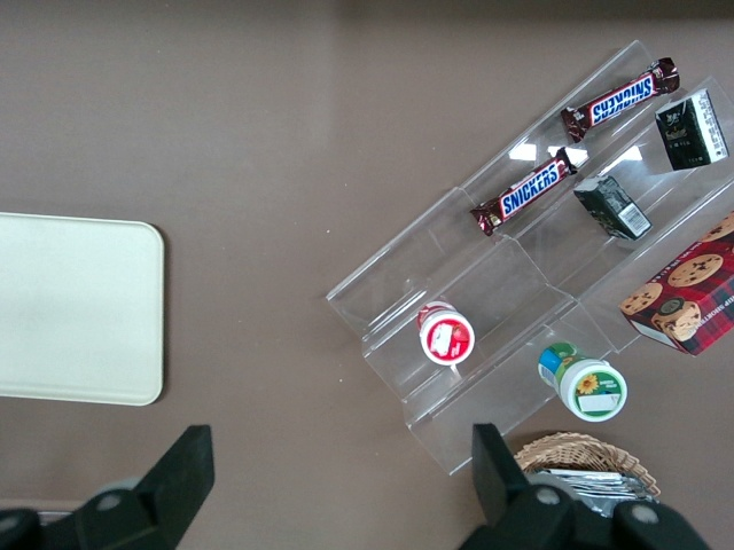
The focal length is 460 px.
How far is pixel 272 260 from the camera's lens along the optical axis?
0.614 m

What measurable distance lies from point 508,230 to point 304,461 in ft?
1.398

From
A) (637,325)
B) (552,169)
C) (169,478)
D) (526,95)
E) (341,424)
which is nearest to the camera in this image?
(169,478)

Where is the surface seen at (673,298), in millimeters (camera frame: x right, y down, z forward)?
(280, 25, 429)

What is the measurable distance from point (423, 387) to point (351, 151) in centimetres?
31.8

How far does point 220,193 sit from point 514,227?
0.387 m

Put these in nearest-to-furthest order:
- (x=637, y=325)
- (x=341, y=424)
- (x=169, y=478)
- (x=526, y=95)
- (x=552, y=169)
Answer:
(x=169, y=478) < (x=637, y=325) < (x=552, y=169) < (x=526, y=95) < (x=341, y=424)

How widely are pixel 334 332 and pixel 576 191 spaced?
0.353 meters

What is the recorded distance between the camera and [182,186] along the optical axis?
1.990ft

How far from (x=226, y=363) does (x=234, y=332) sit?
0.046 meters

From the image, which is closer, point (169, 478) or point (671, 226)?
point (169, 478)

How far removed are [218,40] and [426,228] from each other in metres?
0.357

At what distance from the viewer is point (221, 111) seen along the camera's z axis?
593 millimetres

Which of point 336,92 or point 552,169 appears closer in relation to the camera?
point 552,169

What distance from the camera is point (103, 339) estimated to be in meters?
0.635

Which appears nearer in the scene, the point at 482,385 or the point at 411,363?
the point at 482,385

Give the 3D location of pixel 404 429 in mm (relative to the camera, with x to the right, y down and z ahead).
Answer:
(42, 220, 635)

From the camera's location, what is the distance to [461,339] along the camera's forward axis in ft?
1.345

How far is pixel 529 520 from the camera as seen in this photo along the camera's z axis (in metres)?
0.091

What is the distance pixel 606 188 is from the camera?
1.590 feet

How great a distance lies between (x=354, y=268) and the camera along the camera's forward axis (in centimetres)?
61.1

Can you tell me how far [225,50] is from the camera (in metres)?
0.583

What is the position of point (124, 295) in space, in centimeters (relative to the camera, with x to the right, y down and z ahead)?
(-34.1, 3.2, 62.5)
